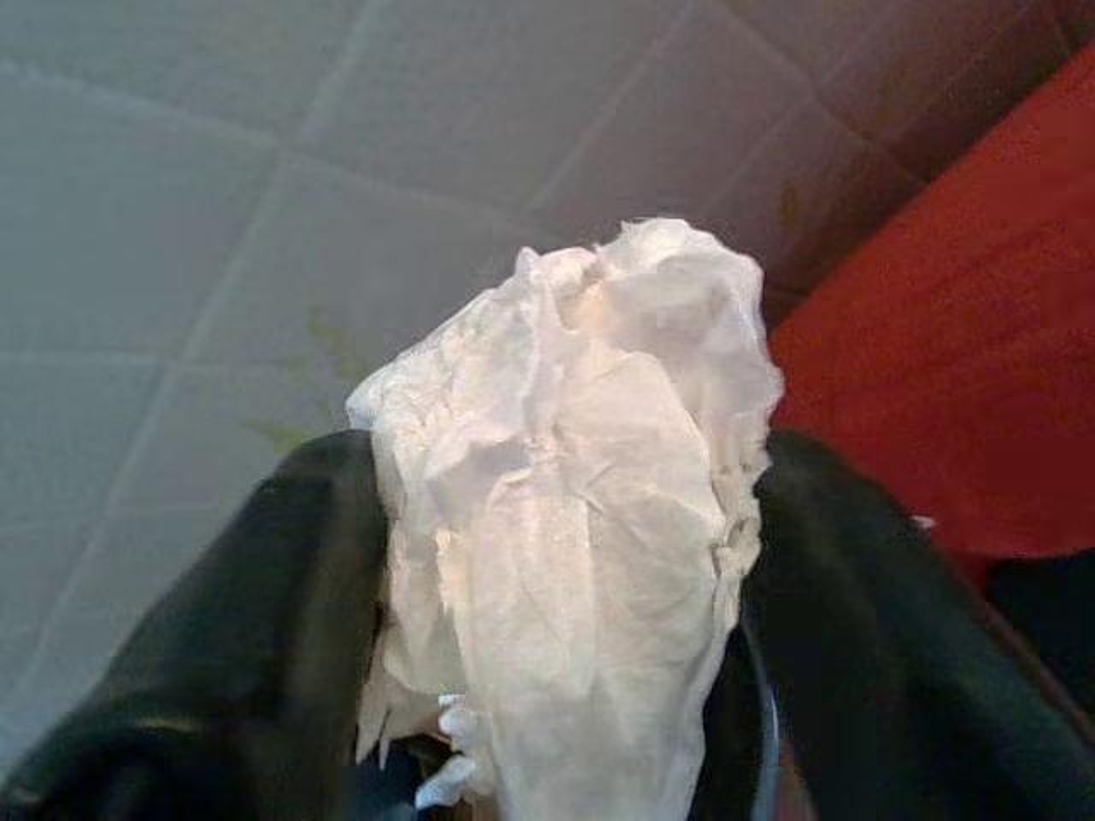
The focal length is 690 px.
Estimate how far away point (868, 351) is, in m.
0.27
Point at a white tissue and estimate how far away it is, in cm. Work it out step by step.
Location: (568, 437)
Edges: (390, 519), (758, 519)
Apparent size = 758 - 390 = 368 px
Physical size ≈ 4.4 cm
Depth = focal length * physical size / apparent size = 690 * 4.4 / 368 = 8.3 cm
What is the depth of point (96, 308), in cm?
22.7
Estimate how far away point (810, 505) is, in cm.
7.3
